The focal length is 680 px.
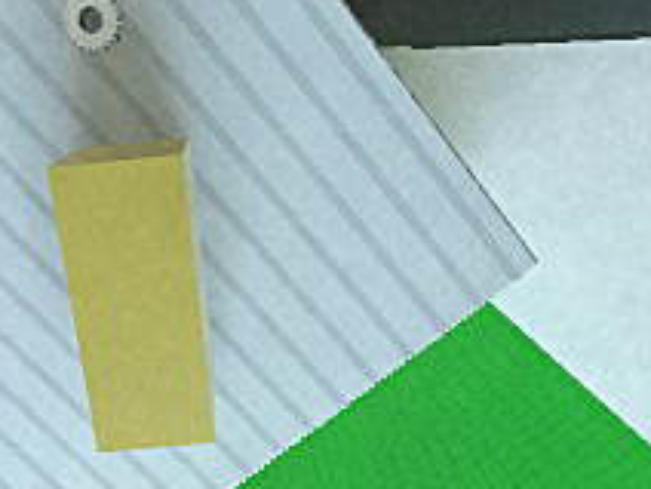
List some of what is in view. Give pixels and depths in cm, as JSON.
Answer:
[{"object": "gear", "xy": [78, 19], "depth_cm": 30.7}, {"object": "block", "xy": [136, 293], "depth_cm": 29.6}]

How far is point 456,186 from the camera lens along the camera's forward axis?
37.4 cm

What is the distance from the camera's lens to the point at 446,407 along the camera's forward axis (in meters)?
0.831

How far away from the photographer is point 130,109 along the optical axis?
336 mm

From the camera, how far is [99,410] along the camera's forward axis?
1.009 feet
